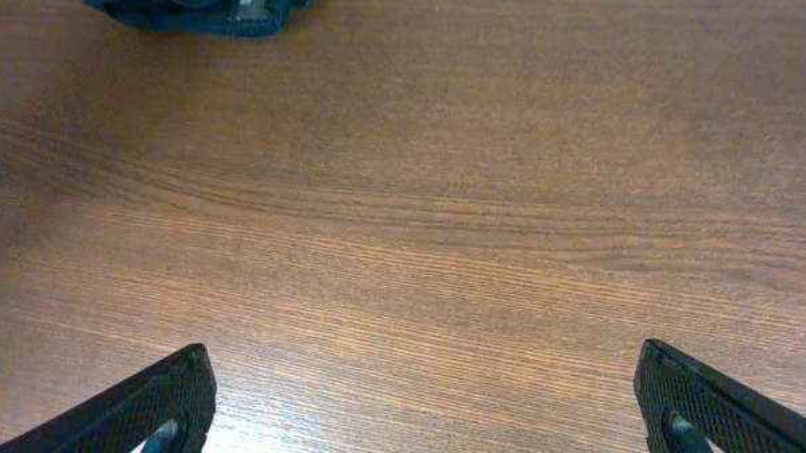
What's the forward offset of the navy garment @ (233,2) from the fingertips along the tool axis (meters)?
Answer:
0.305 m.
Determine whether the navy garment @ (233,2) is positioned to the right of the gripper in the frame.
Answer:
No.
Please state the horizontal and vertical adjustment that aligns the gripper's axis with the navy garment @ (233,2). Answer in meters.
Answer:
Left: 0.152 m / up: 0.070 m.
